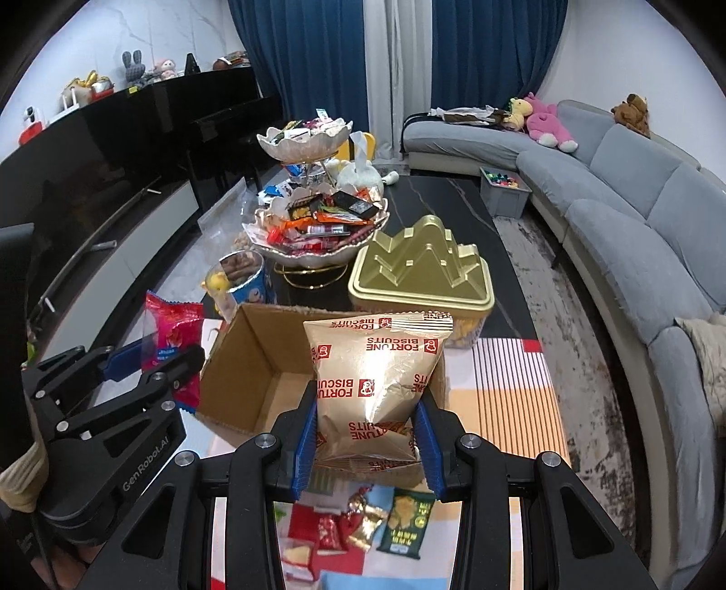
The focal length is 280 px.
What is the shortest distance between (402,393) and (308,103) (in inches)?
106.24

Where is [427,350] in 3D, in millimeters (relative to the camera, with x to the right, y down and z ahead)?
(23, 14, 105)

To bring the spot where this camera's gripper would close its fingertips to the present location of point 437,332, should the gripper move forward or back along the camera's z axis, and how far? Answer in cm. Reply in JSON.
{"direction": "back", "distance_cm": 2.0}

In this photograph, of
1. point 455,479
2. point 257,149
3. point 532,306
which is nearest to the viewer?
point 455,479

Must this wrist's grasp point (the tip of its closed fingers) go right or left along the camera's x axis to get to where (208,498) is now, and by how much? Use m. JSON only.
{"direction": "left", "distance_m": 0.047}

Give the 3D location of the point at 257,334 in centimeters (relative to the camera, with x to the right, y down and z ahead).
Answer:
(-14.5, 2.8, 35.0)

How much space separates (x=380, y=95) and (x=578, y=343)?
92.07 inches

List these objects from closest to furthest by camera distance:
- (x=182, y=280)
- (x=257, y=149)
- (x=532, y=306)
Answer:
(x=532, y=306) → (x=182, y=280) → (x=257, y=149)

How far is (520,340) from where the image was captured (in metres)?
0.438

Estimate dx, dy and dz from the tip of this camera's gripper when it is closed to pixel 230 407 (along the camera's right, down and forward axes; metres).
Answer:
(-0.166, 0.078, 0.165)

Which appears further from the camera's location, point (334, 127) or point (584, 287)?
point (584, 287)

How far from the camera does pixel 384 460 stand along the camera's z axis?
0.099 meters

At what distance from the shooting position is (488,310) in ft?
1.195

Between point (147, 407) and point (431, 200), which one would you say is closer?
point (147, 407)

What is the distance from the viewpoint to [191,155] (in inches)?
49.58

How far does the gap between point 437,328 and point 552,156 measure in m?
1.920

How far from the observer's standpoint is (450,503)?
0.281m

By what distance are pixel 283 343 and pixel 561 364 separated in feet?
3.130

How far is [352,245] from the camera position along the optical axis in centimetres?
46.3

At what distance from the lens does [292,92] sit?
72.90 inches

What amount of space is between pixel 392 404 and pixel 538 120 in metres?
2.459

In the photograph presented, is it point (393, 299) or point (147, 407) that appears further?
point (393, 299)

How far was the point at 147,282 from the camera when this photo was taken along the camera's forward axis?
116.6 centimetres

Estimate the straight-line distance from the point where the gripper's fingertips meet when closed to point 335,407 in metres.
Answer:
0.040

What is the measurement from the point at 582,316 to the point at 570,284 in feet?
0.677

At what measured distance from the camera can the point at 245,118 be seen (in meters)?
1.528

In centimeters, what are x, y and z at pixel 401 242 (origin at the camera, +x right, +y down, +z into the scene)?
(4.6, -9.4, 36.4)
